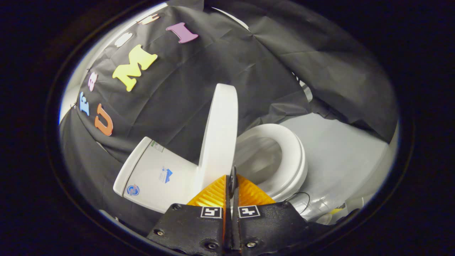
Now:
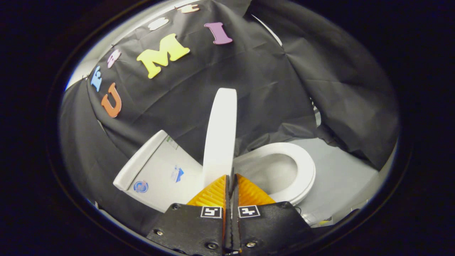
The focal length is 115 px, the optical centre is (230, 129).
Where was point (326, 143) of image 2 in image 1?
[322, 117]
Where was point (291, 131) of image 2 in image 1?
[282, 110]
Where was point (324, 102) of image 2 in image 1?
[306, 74]
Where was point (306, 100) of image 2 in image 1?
[289, 75]
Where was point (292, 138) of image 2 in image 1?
[286, 118]
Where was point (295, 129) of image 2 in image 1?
[286, 108]
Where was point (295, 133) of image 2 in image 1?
[287, 112]
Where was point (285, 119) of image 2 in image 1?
[273, 99]
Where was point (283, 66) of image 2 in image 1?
[255, 48]
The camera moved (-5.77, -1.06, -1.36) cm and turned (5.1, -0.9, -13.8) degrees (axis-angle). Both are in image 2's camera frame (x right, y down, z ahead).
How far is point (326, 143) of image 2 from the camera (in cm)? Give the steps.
In image 1: (322, 117)
Lens distortion: too large to triangulate
Estimated depth ~ 62.6 cm
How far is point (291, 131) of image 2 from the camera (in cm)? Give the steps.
In image 1: (282, 110)
Lens distortion: too large to triangulate
Estimated depth ~ 88.0 cm
